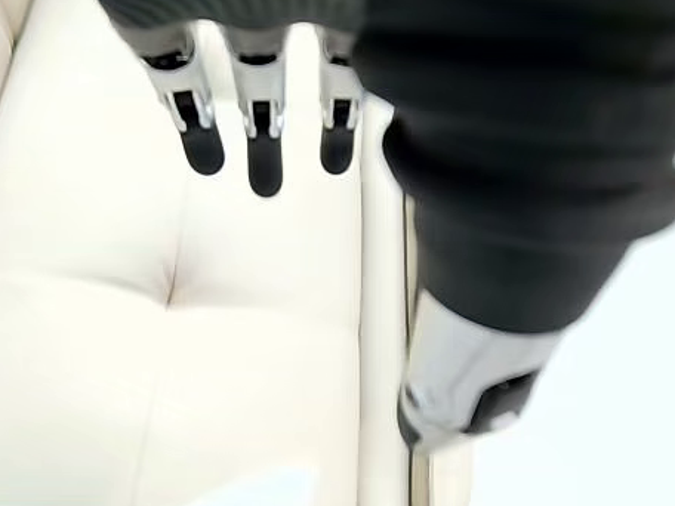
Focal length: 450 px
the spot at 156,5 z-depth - 70 millimetres
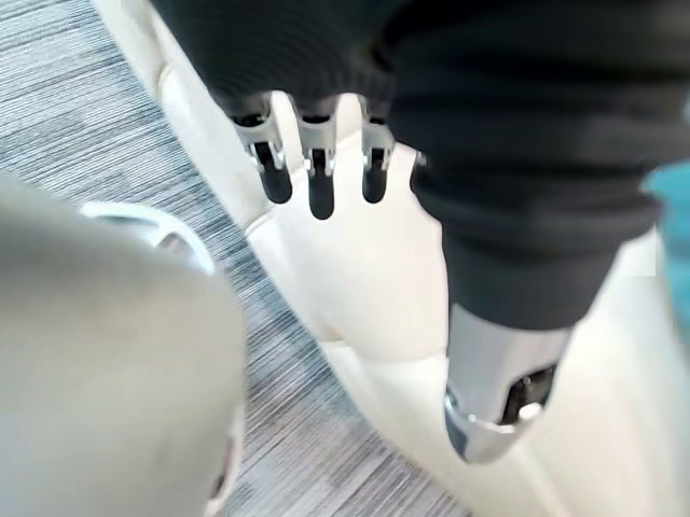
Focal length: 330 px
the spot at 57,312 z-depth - 148 millimetres
